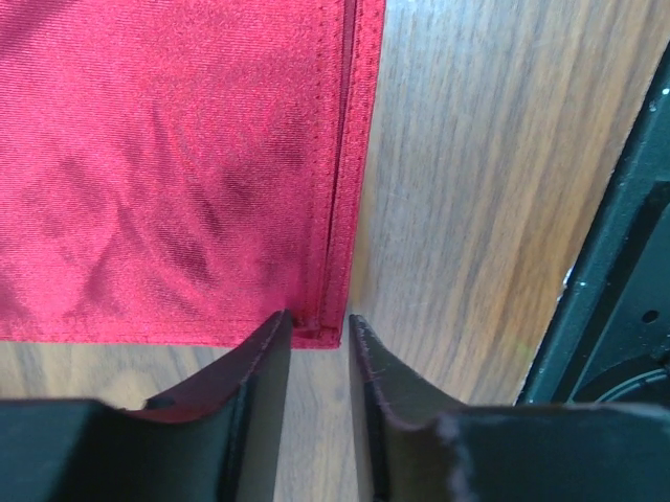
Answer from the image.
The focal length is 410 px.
Estimate how far from the lens the spot at 204,90 is. No need to be exact.
Answer:
12 centimetres.
is the spot at 244,205 nearer to camera compared to the spot at 18,384
Answer:
Yep.
How big is the depth gap between the spot at 453,336 and the spot at 432,234? No need to be exact.
Answer:
2 centimetres.
What depth would a depth sensor at the camera report for the spot at 606,292? No need to be exact.
Answer:
16 centimetres.
depth from camera for the spot at 158,196
No need to be exact.
Answer:
13 centimetres.
